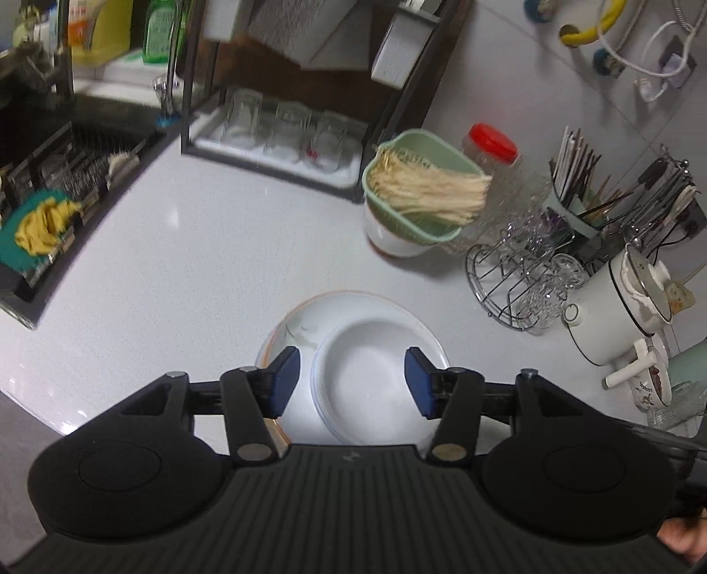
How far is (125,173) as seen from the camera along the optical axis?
382 mm

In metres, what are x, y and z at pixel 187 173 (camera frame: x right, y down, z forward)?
(-0.239, -0.152, 0.420)

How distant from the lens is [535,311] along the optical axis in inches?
17.28

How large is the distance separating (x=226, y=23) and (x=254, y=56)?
0.385 ft

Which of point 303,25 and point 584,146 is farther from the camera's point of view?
point 584,146

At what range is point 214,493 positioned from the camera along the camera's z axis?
4.6 cm

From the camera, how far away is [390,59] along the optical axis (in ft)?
1.094

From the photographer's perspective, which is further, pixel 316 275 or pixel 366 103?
pixel 366 103

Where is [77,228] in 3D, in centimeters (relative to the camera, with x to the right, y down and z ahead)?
(-38.1, -7.0, 33.7)

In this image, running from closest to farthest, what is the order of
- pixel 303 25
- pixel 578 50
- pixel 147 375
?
pixel 147 375
pixel 303 25
pixel 578 50

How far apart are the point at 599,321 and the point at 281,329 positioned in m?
0.528

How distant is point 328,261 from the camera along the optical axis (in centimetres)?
42.0

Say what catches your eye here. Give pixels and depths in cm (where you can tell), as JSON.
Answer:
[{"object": "white pot", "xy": [619, 305], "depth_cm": 42.5}, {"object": "sink", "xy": [53, 186]}, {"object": "red-lidded jar", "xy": [491, 146], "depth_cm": 46.9}, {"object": "white bowl", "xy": [371, 375], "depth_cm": 30.2}, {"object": "utensil holder", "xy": [579, 194], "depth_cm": 51.5}]

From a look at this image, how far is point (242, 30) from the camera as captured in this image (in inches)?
12.20

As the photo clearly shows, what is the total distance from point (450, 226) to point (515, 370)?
0.232 meters

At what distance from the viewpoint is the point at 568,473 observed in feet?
0.150

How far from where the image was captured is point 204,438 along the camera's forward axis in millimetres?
251

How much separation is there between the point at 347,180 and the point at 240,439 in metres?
0.471
